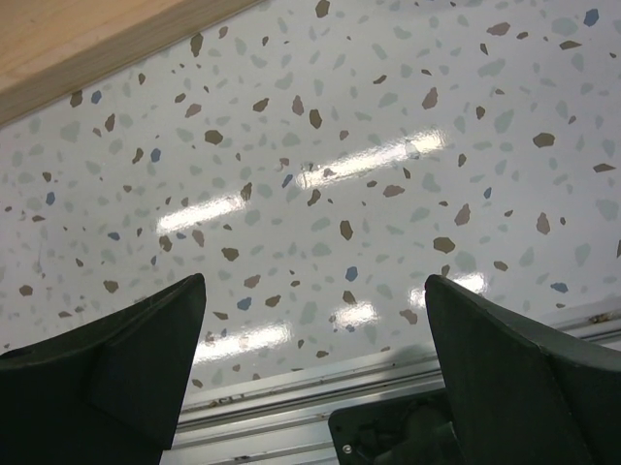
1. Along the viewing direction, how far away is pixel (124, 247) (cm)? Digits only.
43.5
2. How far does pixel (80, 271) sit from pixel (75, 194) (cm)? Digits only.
9.1
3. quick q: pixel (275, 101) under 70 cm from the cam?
yes
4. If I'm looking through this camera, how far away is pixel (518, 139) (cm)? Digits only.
36.5
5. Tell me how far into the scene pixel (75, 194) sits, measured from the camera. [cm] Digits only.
44.2
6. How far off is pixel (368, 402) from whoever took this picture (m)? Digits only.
0.399
